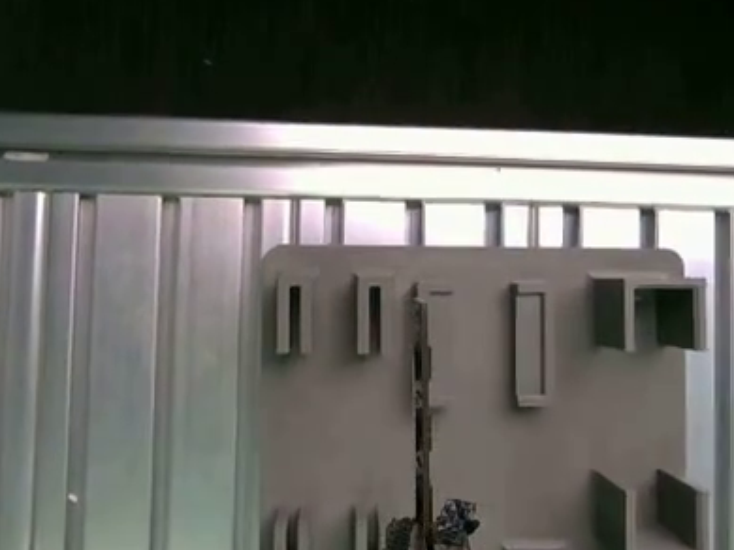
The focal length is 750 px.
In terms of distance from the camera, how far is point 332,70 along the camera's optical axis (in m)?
1.138

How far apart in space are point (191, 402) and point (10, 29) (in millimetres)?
976

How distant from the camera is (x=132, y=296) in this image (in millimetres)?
360

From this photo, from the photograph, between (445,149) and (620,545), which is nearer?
(620,545)

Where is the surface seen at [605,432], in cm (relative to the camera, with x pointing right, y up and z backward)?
(11.6, -7.6, -36.5)

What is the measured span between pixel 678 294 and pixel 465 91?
86.0 centimetres

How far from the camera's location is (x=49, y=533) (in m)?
0.359

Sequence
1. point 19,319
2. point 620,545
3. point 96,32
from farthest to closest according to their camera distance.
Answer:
point 96,32
point 19,319
point 620,545

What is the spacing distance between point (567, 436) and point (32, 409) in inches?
10.08

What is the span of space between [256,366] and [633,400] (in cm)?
18.4

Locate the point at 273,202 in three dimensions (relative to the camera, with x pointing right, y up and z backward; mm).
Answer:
(-45, 36, -363)

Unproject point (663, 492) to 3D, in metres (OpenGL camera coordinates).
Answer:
(0.142, -0.104, -0.360)

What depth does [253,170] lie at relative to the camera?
1.191 feet

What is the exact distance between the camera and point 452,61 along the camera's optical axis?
1.151 m

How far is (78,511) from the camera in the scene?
0.360 m

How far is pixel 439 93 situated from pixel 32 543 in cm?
93.1

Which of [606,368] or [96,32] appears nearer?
[606,368]

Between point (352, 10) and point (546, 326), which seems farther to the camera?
point (352, 10)

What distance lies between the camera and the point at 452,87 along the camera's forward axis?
3.775ft

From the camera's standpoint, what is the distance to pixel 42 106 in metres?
1.116

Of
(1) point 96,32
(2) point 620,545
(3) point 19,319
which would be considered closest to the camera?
(2) point 620,545

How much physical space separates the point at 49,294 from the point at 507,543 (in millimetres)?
249

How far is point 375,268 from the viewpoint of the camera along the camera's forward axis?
0.360 metres
